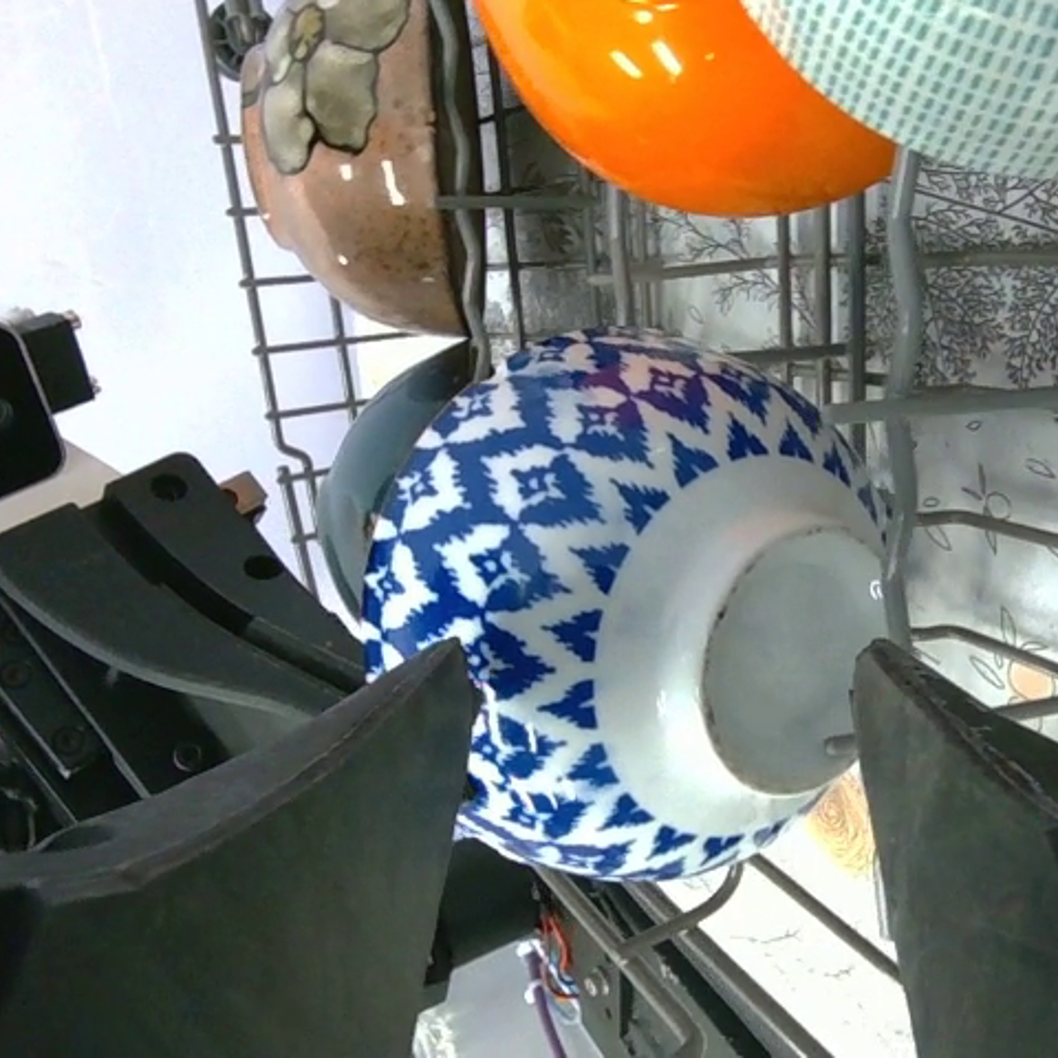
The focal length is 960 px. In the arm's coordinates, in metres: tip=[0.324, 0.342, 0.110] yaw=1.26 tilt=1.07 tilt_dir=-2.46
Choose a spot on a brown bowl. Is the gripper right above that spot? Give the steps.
Brown bowl: at (349, 155)
Going straight down, the gripper lands at: (660, 656)
Error right in the picture ≈ -0.186 m
Error up in the picture ≈ 0.076 m
Picture right, in the arm's axes = (cos(yaw), sin(yaw)) = (cos(1.26), sin(1.26)) = (0.306, 0.952)
Picture up, in the arm's axes = (-sin(yaw), cos(yaw)) = (-0.952, 0.306)
Move = error right * picture right + error up * picture up = -0.186 * (0.306, 0.952) + 0.076 * (-0.952, 0.306) = (-0.129, -0.154) m
Target = tip + move = (0.324, 0.342) + (-0.129, -0.154) = (0.195, 0.188) m
Length of the move = sqrt((-0.129)^2 + (-0.154)^2) = 0.201 m
Lined up (within 0.02 m)? 0.201 >= 0.02, so no
